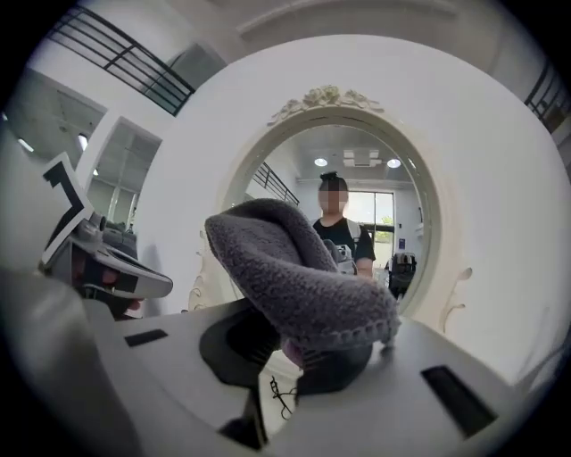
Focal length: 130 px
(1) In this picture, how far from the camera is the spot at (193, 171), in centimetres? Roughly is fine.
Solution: 46 cm
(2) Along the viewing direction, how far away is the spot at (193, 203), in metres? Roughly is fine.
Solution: 0.41 m
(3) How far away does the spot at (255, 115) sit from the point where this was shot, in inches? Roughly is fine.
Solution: 14 in
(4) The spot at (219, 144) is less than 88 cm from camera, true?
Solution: Yes
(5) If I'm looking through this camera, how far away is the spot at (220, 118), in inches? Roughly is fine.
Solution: 18 in
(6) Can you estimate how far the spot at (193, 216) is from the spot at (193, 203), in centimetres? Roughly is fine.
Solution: 5 cm
